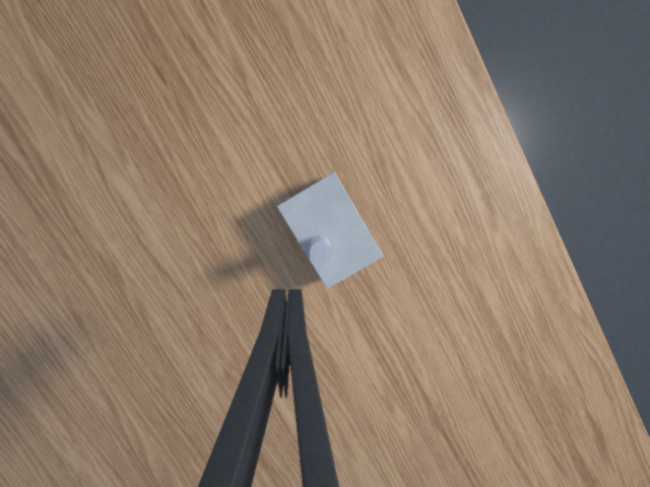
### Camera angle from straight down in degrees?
8°

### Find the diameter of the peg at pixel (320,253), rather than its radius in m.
0.013 m

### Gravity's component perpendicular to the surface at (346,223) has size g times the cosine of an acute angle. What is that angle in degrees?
0°

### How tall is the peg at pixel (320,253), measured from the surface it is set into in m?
0.034 m

